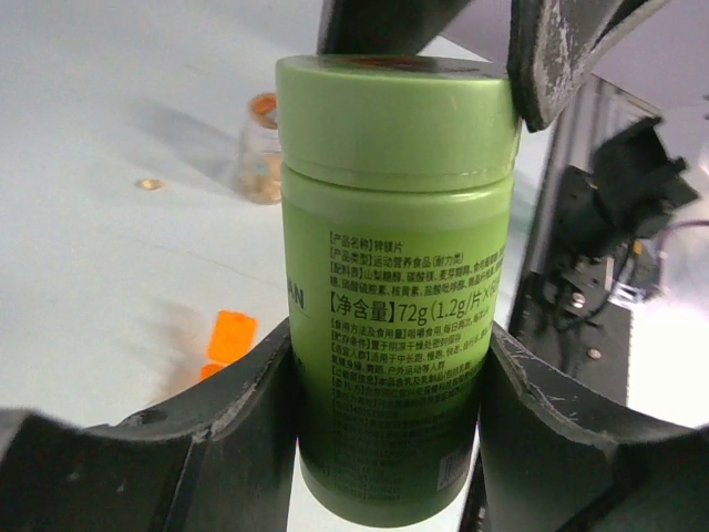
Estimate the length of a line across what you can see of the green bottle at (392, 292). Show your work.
Actual size ≈ 4.6 cm
Endpoints: (288, 292), (495, 292)
Size in the image = 495 - 288 = 207 px
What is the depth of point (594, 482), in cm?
5.3
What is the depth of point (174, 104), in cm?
45.7
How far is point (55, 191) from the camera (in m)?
0.384
